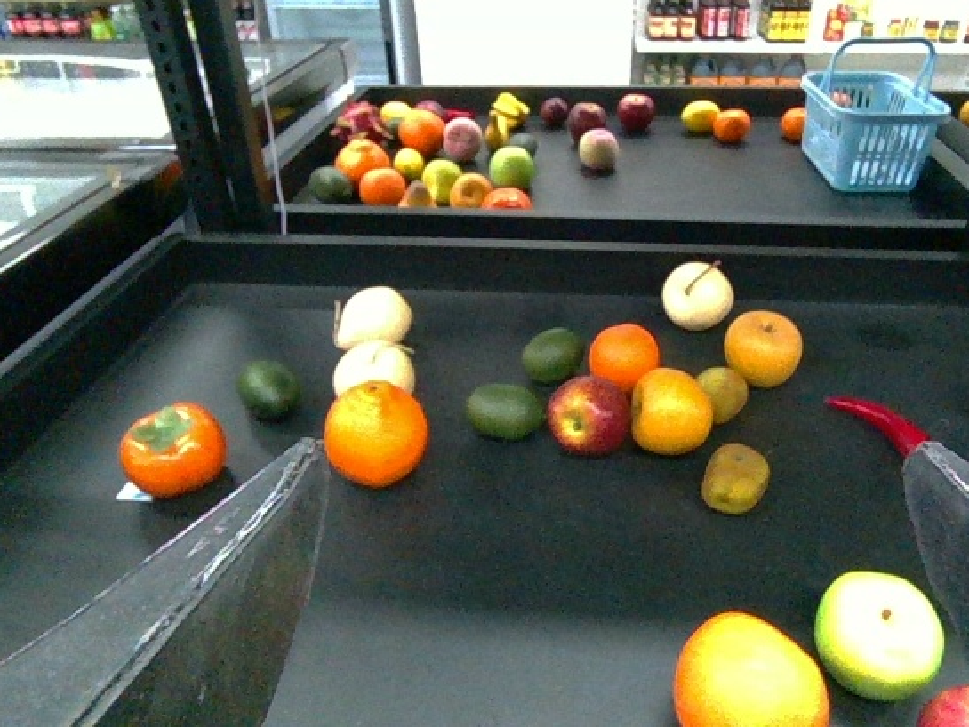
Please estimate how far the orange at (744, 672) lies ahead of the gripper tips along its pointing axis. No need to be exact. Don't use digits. one hundred ninety-two millimetres
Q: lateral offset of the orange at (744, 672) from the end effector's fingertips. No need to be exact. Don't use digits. right: one hundred eleven millimetres
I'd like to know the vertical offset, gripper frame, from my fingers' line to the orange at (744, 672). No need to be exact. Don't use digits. down: three hundred forty-nine millimetres
